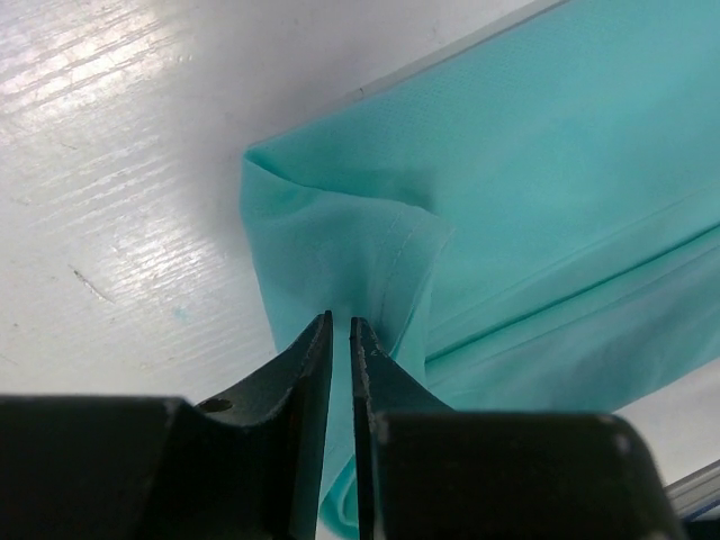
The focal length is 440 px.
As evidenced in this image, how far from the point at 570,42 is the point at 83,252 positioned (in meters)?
0.19

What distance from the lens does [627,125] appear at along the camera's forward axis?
0.18 meters

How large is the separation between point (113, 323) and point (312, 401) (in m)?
0.10

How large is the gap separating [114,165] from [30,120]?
24mm

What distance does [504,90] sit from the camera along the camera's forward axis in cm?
15.8

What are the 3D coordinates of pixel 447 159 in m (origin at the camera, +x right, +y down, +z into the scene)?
(0.033, -0.043, 0.166)

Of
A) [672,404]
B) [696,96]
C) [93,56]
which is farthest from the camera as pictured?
[672,404]

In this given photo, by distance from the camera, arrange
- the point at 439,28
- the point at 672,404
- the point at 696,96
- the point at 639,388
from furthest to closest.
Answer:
the point at 672,404, the point at 639,388, the point at 696,96, the point at 439,28

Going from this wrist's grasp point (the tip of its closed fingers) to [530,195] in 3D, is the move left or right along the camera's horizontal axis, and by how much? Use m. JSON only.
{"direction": "right", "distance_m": 0.077}

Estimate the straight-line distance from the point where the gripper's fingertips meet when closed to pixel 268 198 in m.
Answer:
0.05

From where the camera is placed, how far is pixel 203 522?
0.05m

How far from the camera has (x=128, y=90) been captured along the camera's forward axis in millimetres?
130

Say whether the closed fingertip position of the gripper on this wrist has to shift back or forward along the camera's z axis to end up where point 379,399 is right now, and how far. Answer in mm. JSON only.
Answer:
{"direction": "back", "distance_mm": 70}

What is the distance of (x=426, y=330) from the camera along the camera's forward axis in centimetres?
18.5

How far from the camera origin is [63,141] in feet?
0.43

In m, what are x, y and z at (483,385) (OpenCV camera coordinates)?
(0.066, 0.059, 0.231)

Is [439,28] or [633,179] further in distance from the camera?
[633,179]

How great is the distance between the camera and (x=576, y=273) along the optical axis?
21.2cm

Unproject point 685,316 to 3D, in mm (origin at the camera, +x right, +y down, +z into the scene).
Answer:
(185, 25, 246)

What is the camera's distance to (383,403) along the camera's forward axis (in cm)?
7.8

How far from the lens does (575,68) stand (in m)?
0.16

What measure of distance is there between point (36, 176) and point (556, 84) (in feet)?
0.59

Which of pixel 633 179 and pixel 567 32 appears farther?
pixel 633 179

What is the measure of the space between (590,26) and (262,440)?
175 mm

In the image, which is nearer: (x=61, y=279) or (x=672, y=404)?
(x=61, y=279)

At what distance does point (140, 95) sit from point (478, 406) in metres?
0.21

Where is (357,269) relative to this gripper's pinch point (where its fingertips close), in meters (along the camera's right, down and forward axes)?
(0.006, -0.019, 0.002)
